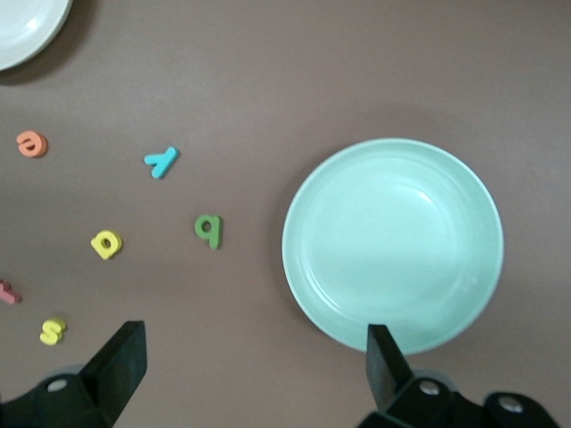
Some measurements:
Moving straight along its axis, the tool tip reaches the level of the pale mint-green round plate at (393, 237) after 20.0 centimeters.
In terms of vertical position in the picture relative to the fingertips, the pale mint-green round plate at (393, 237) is further up.
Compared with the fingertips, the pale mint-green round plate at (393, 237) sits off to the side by 11.8 centimeters right.
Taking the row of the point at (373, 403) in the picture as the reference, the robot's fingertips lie above it.
